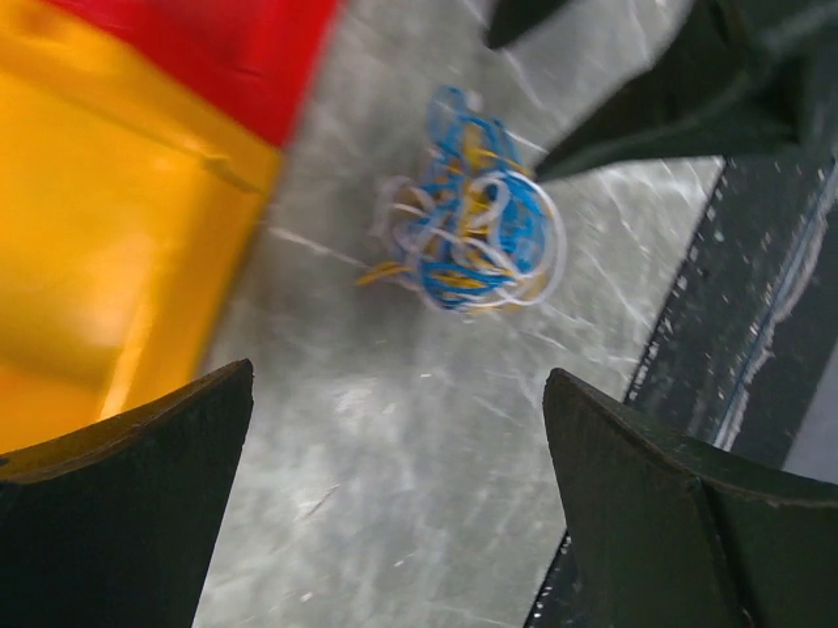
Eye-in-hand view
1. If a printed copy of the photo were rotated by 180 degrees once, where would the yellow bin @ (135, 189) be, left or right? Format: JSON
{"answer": "right"}
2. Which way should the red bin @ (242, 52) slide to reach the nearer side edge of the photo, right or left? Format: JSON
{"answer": "left"}
